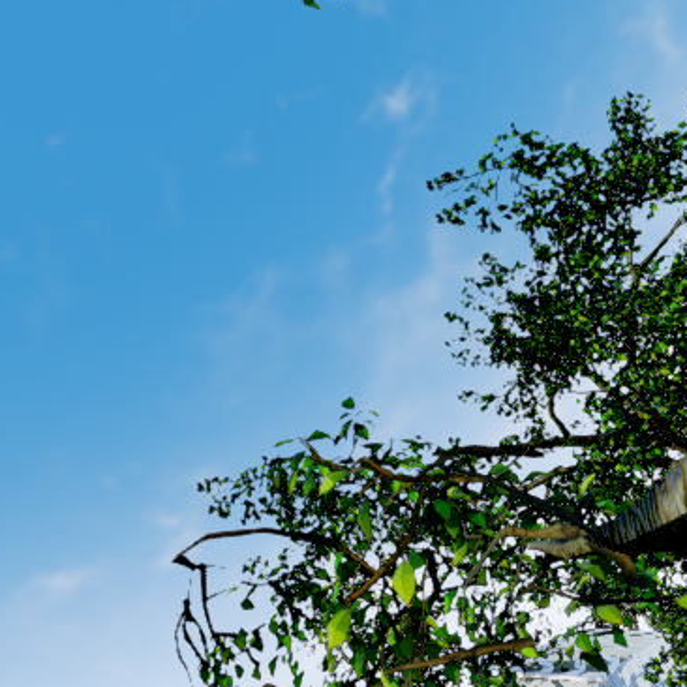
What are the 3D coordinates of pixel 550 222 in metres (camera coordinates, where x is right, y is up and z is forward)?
(3.98, 2.47, 12.89)

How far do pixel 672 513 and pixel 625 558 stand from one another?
0.36 m

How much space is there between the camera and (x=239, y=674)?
516 cm

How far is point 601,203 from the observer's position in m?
13.5

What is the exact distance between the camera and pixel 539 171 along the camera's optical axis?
1260 cm

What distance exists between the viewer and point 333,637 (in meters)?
2.26

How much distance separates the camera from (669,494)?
1296 millimetres

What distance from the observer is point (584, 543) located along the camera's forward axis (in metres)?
1.85

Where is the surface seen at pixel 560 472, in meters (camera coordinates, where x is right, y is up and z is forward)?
(5.86, -3.60, 18.47)

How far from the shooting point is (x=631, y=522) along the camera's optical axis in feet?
4.96

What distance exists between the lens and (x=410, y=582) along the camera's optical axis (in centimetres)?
201

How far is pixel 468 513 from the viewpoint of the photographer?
3.28 metres

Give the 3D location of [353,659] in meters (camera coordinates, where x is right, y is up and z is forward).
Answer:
(0.01, -1.63, 3.21)

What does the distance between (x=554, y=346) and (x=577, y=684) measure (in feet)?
71.6
